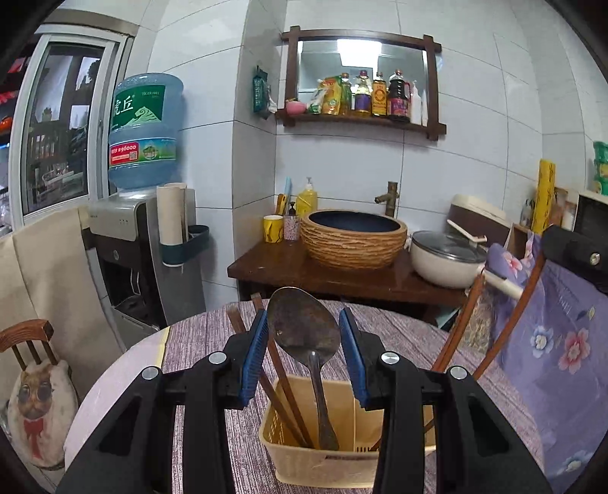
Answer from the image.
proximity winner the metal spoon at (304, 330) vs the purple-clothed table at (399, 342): the metal spoon
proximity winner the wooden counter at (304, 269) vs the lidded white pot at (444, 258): the lidded white pot
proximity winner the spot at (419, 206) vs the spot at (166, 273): the spot at (166, 273)
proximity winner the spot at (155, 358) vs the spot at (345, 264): the spot at (155, 358)
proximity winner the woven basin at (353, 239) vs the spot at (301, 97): the woven basin at (353, 239)
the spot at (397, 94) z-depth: 72.7 centimetres
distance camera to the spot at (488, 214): 69.7 centimetres
